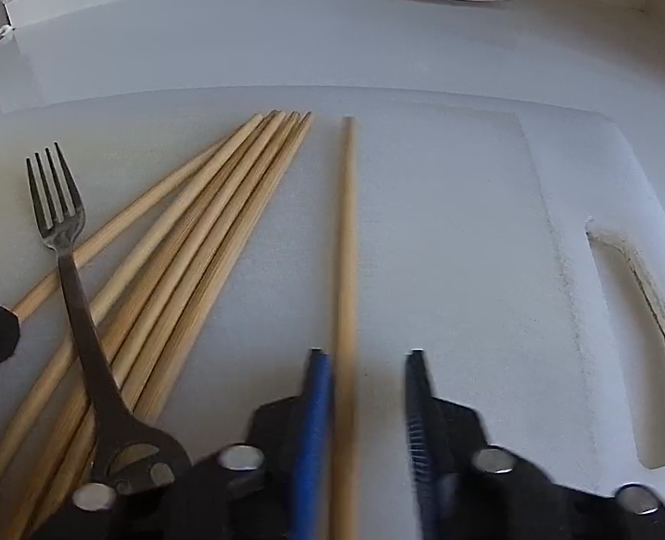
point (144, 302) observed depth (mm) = 146
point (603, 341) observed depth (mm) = 134
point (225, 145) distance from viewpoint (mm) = 196
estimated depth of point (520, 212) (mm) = 171
